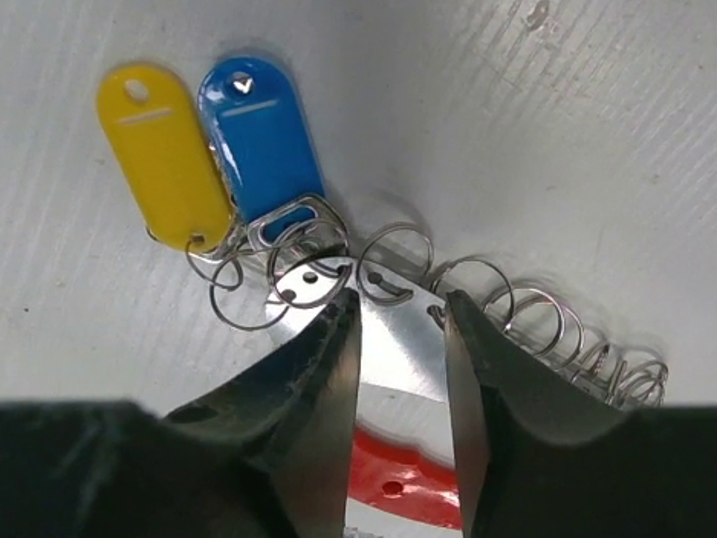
Query: I need the distance between the fingertips and the blue-capped key seen at (248, 104). Report lengths in cm. Leave out the unit.
Result: 6.0
Query: how far left or right do the fingers have to go to be in line with the yellow-capped key seen at (147, 112)
Report lengths in cm. Leave out the unit. Positive means right.
Result: -6.0
Query: Along the viewing direction, how far away is the yellow-capped key seen at (147, 112) in cm? Leave out the unit.
Result: 13.9
